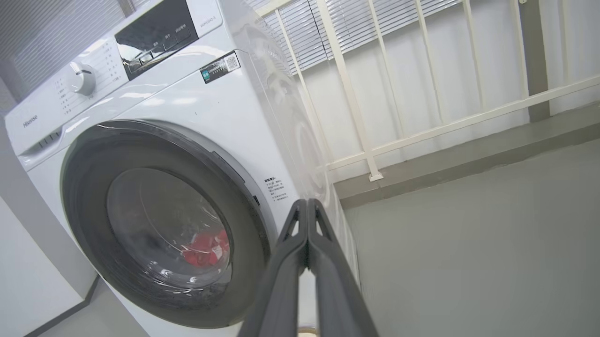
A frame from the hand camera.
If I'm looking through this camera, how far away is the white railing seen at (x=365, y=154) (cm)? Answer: 128.6 centimeters
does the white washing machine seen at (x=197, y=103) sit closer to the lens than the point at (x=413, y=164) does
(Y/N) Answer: Y
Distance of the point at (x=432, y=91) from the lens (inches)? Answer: 45.8 inches
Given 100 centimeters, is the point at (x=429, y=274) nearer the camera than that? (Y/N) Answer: Y
